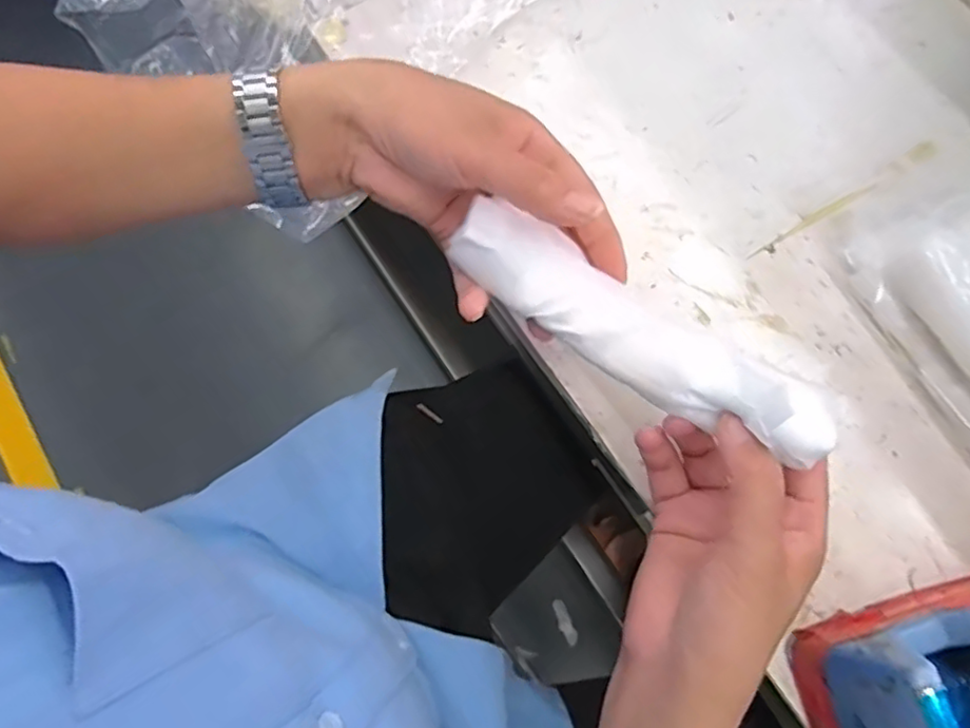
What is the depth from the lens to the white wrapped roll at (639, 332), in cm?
30.8
